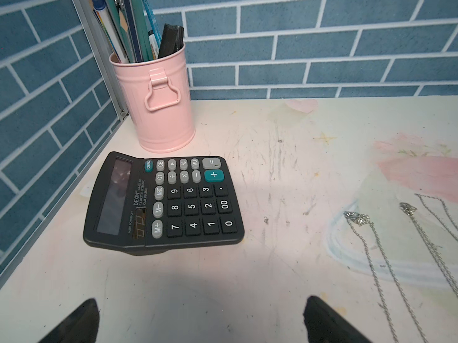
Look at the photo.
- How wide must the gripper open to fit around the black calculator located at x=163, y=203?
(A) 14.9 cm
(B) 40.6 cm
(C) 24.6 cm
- (A) 14.9 cm
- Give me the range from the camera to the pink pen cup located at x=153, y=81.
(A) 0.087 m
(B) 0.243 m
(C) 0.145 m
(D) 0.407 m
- (B) 0.243 m
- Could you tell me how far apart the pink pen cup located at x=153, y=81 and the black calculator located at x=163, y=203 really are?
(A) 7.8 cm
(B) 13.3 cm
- (B) 13.3 cm
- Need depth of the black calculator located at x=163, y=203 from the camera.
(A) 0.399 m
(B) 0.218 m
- (B) 0.218 m
